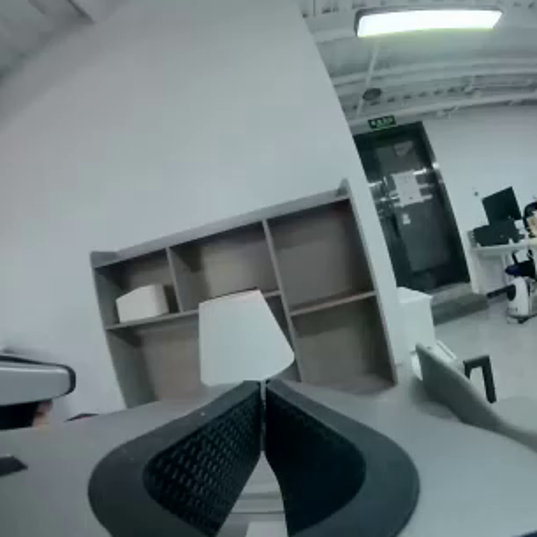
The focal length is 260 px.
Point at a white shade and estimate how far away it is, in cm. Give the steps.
Pixel: (245, 345)
Edge pixels: (200, 342), (282, 332)
Size in the image = √((282 - 200)² + (342 - 332)²) = 83 px
Real size ≈ 17.8 cm
Distance from the camera = focal length × real size / size in the image = 260 × 17.8 / 83 = 55.8 cm
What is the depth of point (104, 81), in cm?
103.6
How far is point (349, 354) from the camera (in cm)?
82.5
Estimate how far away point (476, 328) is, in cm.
230.7
